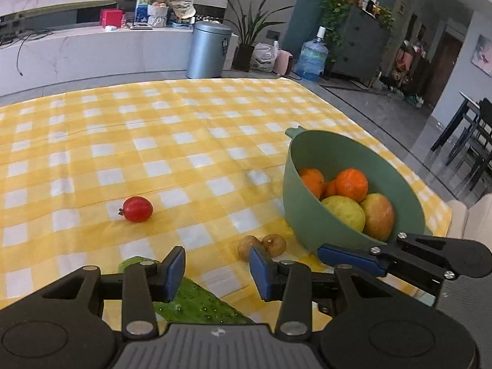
Prompt: From the camera's point of view, is the small red fruit located at (137, 208) or the checked cloth located at (146, 130) farther away?
Response: The checked cloth.

Prompt: Does the small red fruit located at (137, 208) measure less than 70 millimeters from side to side? Return a boolean.
Response: True

